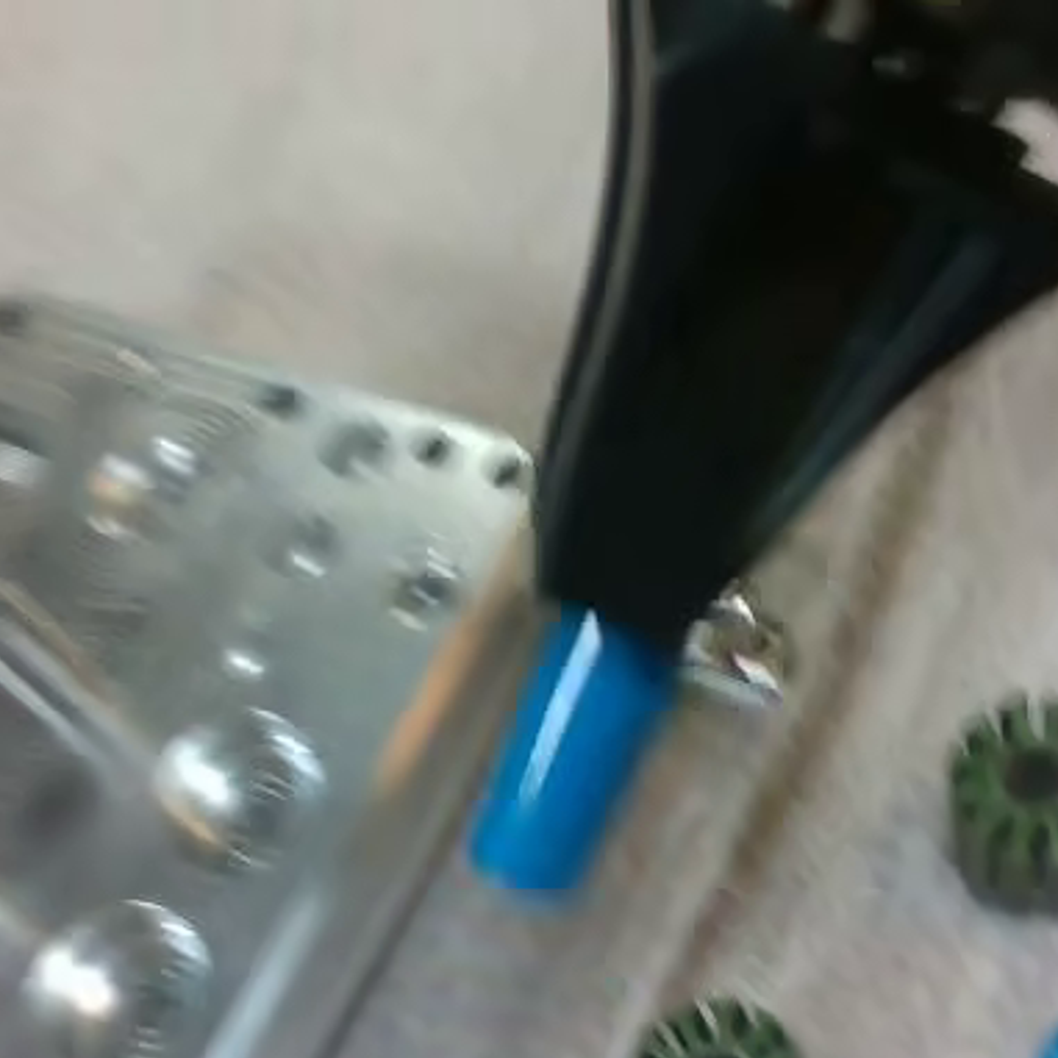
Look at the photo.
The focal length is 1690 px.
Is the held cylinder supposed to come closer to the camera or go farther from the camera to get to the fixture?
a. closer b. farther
b
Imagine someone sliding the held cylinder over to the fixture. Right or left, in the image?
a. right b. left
b
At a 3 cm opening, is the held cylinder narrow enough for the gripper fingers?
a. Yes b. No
a
